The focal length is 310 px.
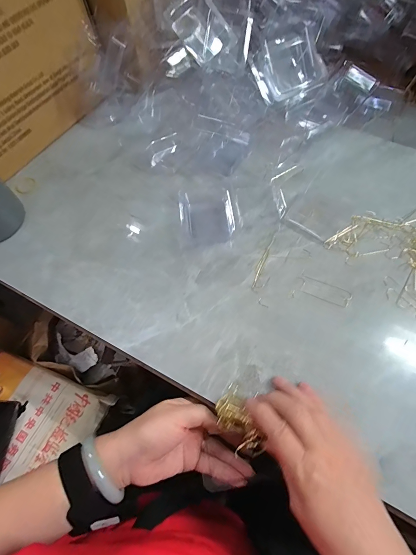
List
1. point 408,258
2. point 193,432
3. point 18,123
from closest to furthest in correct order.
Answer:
point 193,432 < point 408,258 < point 18,123

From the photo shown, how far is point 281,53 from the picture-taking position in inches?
18.44

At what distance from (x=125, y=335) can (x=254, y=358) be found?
0.149 m

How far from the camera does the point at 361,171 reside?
17.82 inches

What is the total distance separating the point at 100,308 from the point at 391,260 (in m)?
0.365

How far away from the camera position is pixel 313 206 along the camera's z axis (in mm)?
427

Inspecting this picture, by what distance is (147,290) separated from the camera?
0.380 metres

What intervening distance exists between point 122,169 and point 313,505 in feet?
1.541

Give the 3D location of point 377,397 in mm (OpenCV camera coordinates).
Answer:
(173, 123, 312)

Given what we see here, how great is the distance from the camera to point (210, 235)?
1.343 ft

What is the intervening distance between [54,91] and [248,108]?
0.301 m

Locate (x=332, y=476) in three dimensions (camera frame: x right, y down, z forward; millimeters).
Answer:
(98, 156, 240)

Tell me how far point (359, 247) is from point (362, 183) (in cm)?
11.5

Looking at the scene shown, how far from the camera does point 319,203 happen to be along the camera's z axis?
0.430 metres

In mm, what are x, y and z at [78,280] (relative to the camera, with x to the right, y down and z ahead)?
(-165, 4, 389)

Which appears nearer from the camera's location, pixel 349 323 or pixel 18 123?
pixel 349 323

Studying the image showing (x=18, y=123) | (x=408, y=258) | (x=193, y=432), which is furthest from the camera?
(x=18, y=123)

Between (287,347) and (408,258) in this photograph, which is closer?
(287,347)

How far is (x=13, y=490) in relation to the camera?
0.278m

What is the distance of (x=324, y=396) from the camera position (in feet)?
1.023

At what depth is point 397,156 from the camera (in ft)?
1.512

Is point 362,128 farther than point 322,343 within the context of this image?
Yes

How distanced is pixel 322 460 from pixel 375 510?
51 mm
